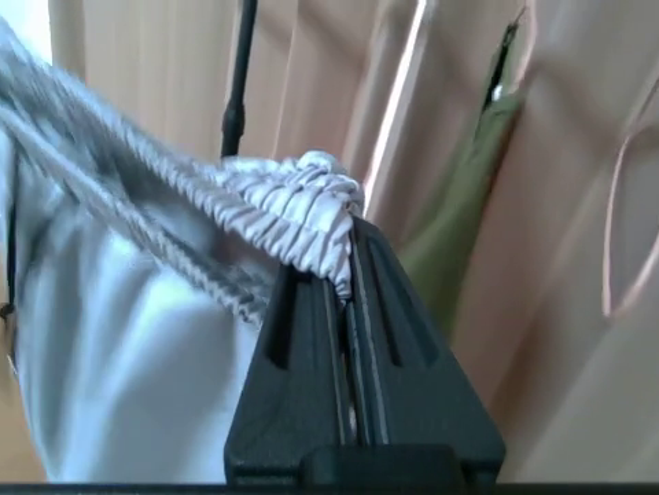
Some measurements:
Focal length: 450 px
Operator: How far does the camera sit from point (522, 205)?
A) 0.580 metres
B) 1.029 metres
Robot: A)
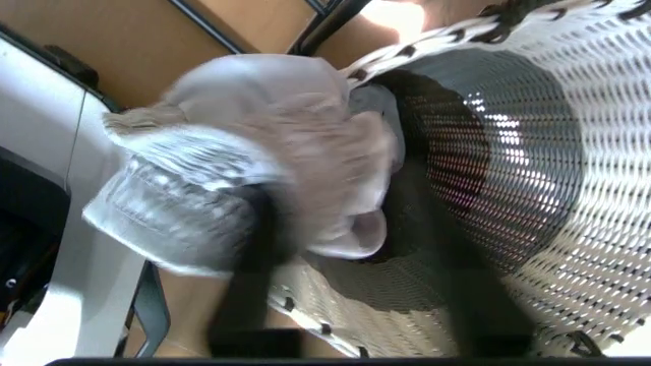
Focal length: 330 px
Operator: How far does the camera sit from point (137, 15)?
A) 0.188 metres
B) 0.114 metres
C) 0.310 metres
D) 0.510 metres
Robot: D)
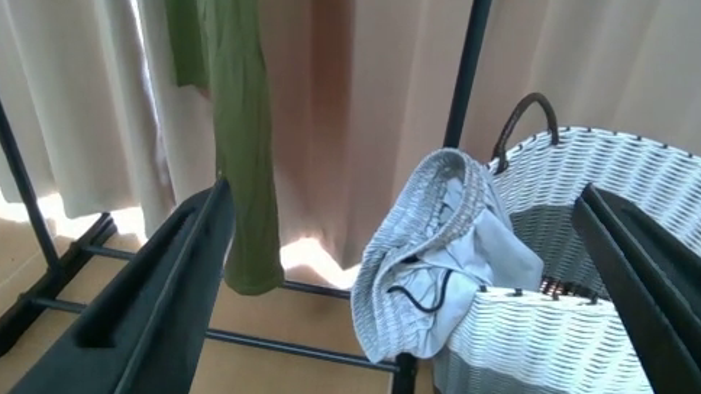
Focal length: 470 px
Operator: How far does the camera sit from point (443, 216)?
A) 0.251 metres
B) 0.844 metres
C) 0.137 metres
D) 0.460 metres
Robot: D)
